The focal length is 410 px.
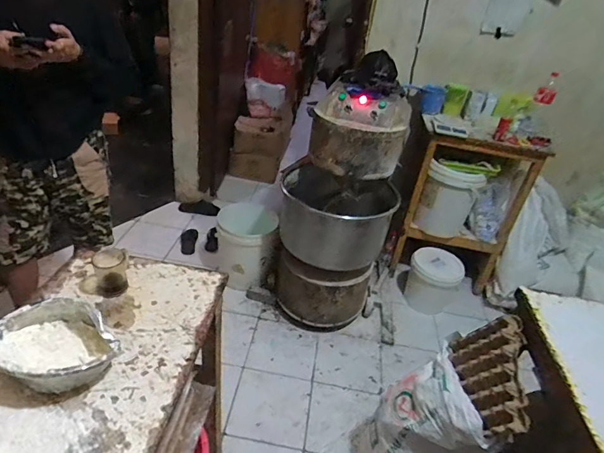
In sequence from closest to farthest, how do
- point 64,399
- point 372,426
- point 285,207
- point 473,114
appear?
point 64,399, point 372,426, point 285,207, point 473,114

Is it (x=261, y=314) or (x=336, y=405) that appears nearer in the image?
(x=336, y=405)

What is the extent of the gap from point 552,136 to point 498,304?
888 millimetres

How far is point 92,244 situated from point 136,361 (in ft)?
2.94

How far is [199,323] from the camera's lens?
2.937 feet

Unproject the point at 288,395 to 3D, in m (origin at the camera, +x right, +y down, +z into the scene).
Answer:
(-0.055, 0.682, 1.651)

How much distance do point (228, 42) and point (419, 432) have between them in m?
2.38

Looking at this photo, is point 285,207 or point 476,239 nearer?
point 285,207

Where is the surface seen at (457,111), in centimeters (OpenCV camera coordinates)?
(76.5, -56.6, 201.2)

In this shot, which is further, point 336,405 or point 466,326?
point 466,326

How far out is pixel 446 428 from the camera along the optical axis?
3.475 ft

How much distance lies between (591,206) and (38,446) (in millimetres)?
2421

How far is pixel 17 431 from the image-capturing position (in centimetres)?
66.0

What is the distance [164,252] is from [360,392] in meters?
1.34

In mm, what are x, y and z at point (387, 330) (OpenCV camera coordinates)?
(411, 502, 1970)

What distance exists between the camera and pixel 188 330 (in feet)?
2.88

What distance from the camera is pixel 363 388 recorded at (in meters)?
1.70

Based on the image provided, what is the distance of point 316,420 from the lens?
1.57 m

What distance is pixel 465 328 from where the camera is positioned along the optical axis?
201.8cm

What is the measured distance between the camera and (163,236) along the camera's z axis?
2.43 m

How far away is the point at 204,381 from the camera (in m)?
1.07

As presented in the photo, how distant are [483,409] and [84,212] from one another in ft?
4.61

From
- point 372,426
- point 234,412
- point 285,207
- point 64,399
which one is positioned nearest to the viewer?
point 64,399
